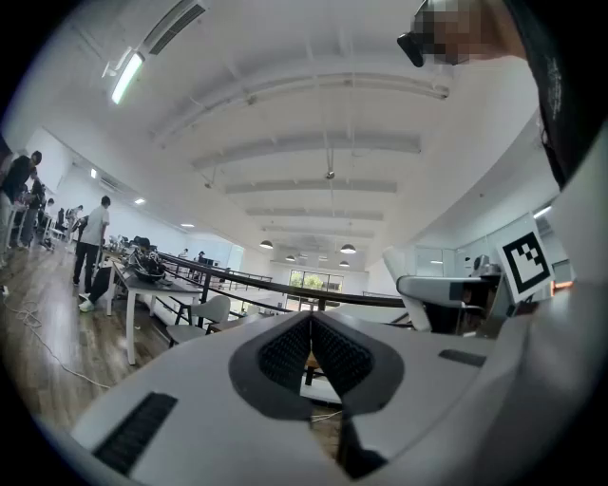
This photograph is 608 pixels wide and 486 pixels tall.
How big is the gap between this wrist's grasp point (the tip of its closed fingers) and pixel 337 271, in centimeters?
690.2

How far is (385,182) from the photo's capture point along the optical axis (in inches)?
132.42

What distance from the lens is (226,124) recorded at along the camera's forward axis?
85.12 inches

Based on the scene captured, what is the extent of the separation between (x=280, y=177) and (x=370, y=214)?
331.2cm

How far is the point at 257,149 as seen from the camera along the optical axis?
2786 millimetres

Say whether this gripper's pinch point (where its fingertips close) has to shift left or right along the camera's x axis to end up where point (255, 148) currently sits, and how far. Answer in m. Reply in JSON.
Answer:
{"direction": "left", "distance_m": 1.168}

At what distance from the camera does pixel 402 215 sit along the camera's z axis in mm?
3378

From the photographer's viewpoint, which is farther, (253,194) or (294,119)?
(253,194)

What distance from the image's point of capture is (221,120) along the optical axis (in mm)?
2034

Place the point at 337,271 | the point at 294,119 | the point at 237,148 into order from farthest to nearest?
the point at 337,271
the point at 237,148
the point at 294,119

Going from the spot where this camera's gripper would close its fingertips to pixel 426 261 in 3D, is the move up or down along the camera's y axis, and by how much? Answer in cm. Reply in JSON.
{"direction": "down", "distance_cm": 48.5}

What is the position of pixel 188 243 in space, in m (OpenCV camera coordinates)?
(-5.437, 0.038, 5.542)

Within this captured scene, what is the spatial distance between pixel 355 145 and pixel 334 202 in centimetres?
235.9

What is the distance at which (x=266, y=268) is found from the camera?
22.933 ft

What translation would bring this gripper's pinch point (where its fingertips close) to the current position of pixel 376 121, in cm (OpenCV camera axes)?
(118.0, -212.2, 174.7)

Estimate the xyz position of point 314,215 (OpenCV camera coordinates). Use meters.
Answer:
(0.319, -1.019, 5.393)

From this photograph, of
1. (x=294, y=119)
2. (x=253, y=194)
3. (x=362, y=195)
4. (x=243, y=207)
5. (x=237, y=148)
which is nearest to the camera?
(x=294, y=119)

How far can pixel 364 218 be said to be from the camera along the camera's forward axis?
4.90 metres

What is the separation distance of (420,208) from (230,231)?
614.5cm

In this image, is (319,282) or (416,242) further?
(319,282)

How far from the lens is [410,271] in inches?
130.92

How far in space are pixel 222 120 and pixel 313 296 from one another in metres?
3.42

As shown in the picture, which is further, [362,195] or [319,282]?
[319,282]

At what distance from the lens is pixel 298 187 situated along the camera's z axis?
405.2 cm

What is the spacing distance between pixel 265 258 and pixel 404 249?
19.418ft

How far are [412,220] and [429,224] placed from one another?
0.71m

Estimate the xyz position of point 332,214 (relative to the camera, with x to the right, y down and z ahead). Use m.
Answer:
(0.955, -1.077, 5.279)
